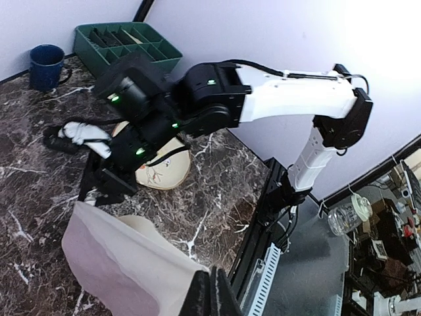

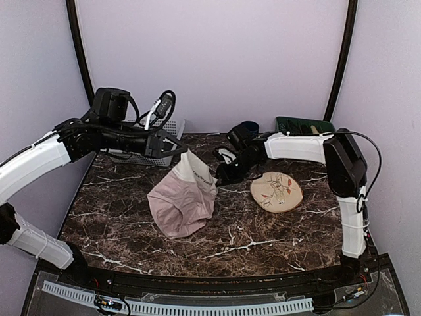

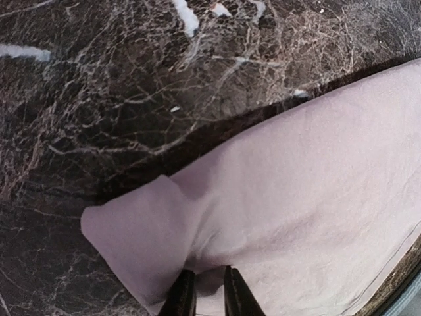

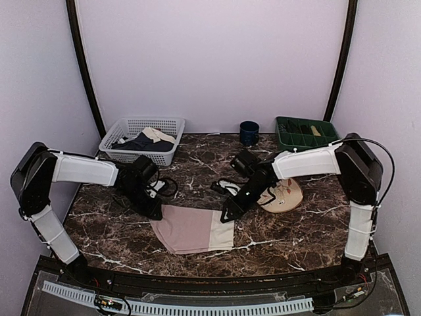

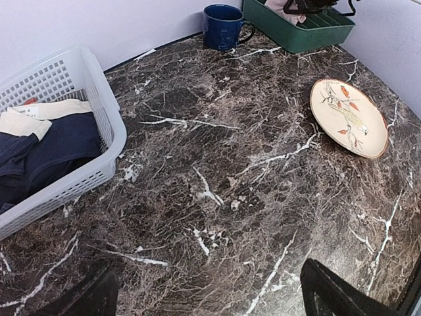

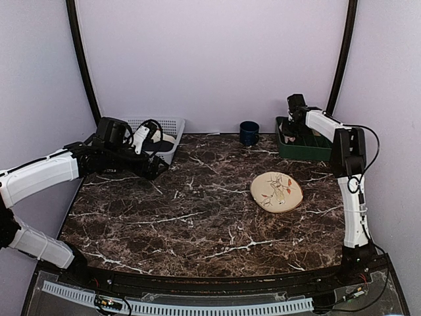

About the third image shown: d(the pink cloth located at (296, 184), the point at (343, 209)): 4 cm
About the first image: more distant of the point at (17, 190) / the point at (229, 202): The point at (229, 202)
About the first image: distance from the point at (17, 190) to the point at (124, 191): 23 cm
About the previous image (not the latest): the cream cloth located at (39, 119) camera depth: 30 cm
